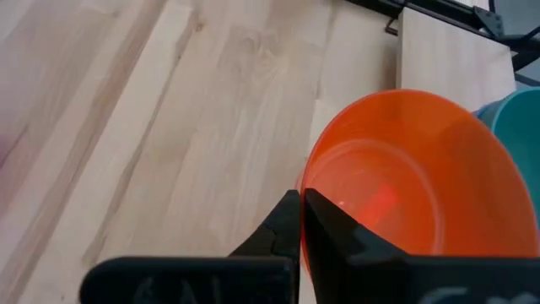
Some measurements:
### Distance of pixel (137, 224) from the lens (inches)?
The depth is 11.0 in.

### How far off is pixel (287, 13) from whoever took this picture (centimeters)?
Maybe 42.2 cm.

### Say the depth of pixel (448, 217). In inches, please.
6.3 in.

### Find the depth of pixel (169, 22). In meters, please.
About 0.369 m from the camera.

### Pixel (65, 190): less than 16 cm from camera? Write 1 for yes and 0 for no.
0

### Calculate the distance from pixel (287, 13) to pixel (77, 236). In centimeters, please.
Roughly 40.0 cm.

